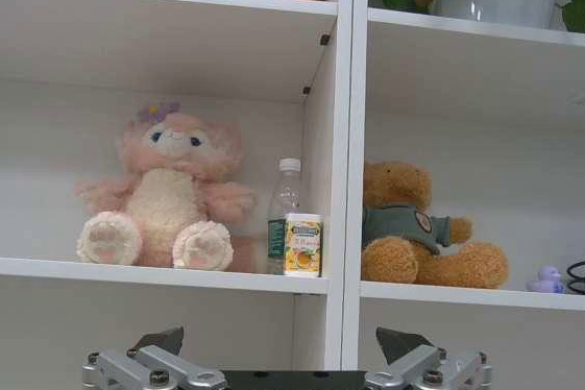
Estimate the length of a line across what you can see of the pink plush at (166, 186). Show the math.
Actual size ~ 23.2 cm
Edges: (81, 185), (247, 188)
Size in pixels = sqrt((247 - 81)**2 + (188 - 185)**2) = 166 px
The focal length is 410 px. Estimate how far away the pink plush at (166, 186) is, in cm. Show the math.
Depth = focal length * actual size / size in pixels = 410 * 23.2 / 166 = 57.3 cm
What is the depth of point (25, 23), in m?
0.547
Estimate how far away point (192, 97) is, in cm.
72.3
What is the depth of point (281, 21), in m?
0.522
